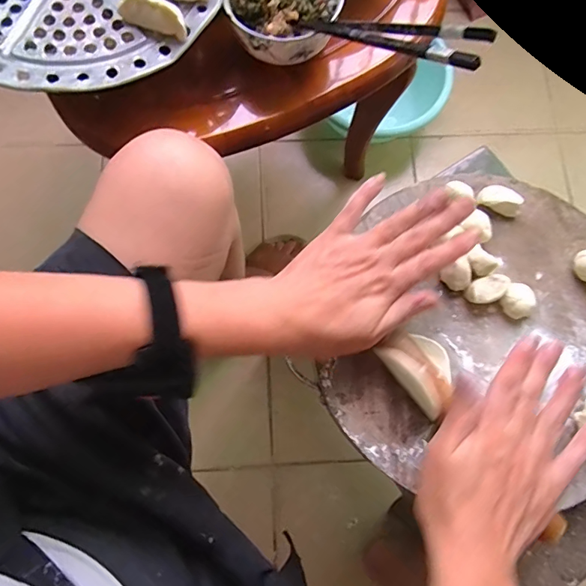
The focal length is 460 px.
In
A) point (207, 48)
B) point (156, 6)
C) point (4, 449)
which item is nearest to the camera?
point (4, 449)

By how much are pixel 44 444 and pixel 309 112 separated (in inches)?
14.81

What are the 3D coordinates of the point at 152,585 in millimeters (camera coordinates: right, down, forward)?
(-102, 212, 334)

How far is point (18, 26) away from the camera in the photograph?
398mm

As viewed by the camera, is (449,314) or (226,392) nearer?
(449,314)

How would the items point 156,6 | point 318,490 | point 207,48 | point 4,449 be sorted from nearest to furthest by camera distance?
point 4,449, point 156,6, point 207,48, point 318,490

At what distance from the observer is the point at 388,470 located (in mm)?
357

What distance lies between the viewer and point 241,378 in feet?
2.614

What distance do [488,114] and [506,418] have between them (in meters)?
0.847

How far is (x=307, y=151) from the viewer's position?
952mm

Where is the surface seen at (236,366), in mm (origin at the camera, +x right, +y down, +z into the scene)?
(-98, 127, 798)

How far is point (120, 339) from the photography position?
0.826 feet

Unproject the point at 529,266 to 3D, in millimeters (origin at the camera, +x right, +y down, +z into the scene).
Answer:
(204, -23, 398)

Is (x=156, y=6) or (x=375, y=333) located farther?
(x=156, y=6)

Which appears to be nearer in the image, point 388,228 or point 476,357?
point 388,228

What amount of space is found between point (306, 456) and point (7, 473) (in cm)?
52.6

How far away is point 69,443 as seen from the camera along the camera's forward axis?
33.1 centimetres

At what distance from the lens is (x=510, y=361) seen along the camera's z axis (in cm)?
34.1

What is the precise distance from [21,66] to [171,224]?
19.9 centimetres

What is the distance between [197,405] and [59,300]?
1.853 ft

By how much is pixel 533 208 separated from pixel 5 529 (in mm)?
476

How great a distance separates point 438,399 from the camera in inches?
13.41

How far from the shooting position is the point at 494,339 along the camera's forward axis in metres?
0.381
